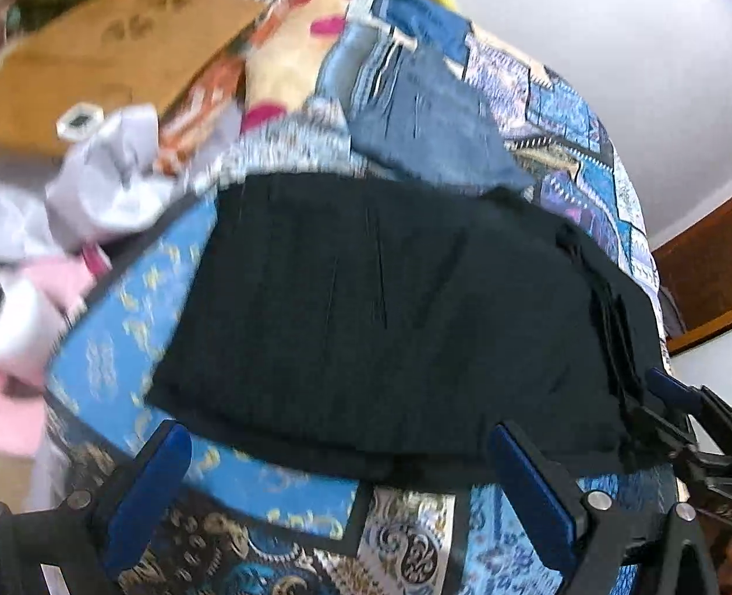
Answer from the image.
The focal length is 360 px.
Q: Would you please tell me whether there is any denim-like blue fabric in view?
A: Yes, there is.
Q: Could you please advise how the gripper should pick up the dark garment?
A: Gently pinch an edge and lift slowly.
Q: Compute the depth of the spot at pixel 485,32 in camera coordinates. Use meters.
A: About 0.64 meters from the camera.
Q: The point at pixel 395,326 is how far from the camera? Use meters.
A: 0.19 meters from the camera.
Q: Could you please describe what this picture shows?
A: A dark piece of clothing is spread out on a bed with a blue patchwork-patterned cover, with other fabrics around it and dark gripper parts with blue pads at the edge of the view.
